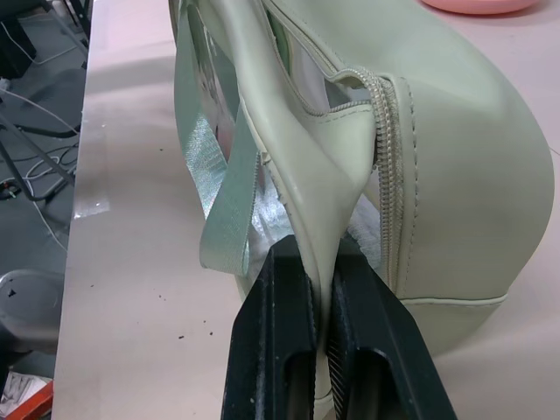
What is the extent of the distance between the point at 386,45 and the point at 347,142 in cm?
4.5

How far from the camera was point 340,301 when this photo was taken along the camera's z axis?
6.3 cm

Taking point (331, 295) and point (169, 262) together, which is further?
point (169, 262)

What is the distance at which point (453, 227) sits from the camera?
9.2cm

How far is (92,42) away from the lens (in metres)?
0.487

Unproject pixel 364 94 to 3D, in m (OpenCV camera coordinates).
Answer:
(0.021, -0.029, 0.085)

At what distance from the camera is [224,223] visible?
0.134 metres

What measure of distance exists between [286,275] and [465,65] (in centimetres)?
7.9

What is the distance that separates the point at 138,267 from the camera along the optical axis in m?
0.226

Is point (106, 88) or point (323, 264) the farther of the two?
point (106, 88)

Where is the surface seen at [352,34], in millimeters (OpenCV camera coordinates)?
(23, -54, 106)

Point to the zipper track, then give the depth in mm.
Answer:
(389,166), 79 mm

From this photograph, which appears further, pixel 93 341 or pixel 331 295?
pixel 93 341

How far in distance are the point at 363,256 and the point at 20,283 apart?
1.374 feet

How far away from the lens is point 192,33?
0.570ft

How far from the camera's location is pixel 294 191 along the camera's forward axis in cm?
7.1

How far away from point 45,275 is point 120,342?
0.855ft

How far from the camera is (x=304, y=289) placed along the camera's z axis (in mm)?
65
